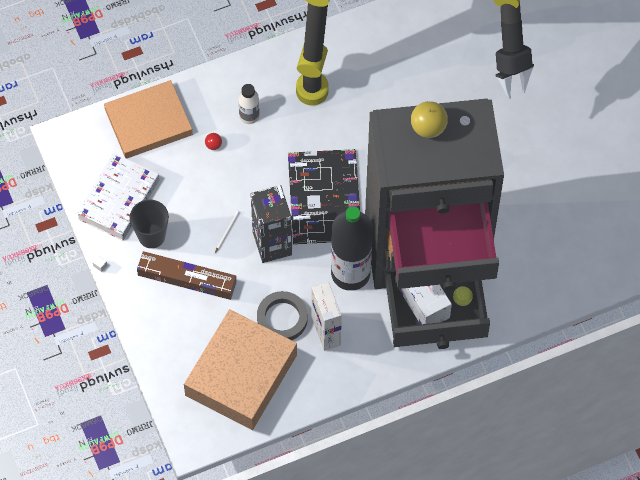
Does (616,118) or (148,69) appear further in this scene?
(148,69)

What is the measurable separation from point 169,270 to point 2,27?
1385 millimetres

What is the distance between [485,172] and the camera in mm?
5061

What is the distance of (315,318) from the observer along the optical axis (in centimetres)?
542.7

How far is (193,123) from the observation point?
18.661 ft

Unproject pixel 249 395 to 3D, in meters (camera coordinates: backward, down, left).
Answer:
(-5.332, 0.335, 0.152)

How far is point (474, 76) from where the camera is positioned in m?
5.742

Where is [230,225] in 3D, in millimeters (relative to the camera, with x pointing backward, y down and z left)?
(-5572, -33, 201)

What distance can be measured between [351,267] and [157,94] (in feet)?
2.154

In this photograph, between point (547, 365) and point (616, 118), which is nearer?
point (547, 365)

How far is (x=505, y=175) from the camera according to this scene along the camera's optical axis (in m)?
5.635

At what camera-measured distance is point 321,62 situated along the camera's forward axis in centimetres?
556.2

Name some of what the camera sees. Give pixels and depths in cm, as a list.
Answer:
- ball [462, 296]: 544.4 cm

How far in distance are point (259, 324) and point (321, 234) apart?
0.941 ft

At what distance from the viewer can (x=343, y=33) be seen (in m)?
5.788

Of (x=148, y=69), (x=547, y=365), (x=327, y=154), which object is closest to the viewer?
(x=547, y=365)

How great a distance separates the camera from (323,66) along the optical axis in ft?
18.869

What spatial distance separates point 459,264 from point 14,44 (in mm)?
1933
